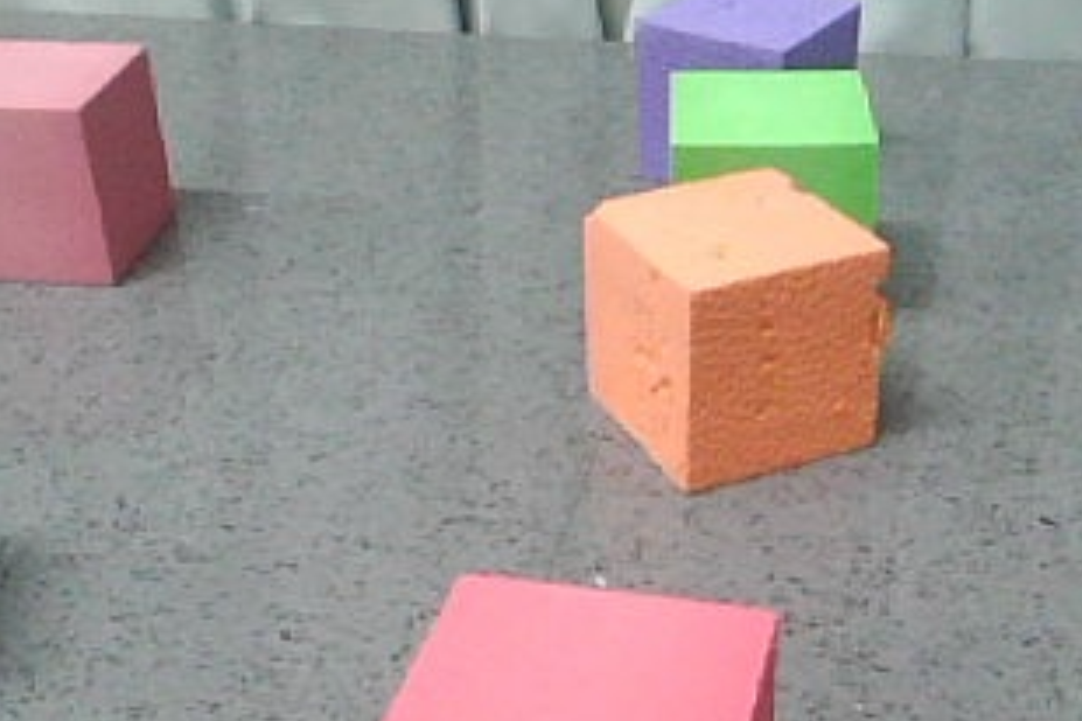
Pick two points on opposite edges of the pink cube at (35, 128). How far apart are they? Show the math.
Actual size: about 7.9 cm
Opposite edges: (35, 43), (35, 281)
Size in the image = 281 - 43 = 238 px
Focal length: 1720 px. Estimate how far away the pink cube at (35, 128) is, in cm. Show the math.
Distance from the camera = focal length * actual size / size in the image = 1720 * 7.9 / 238 = 57.1 cm
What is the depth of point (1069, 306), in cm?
55.4
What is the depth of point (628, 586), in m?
0.43
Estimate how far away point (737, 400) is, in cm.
45.2
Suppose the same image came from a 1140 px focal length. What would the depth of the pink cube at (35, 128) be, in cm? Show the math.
Distance from the camera = focal length * actual size / size in the image = 1140 * 7.9 / 238 = 37.8 cm
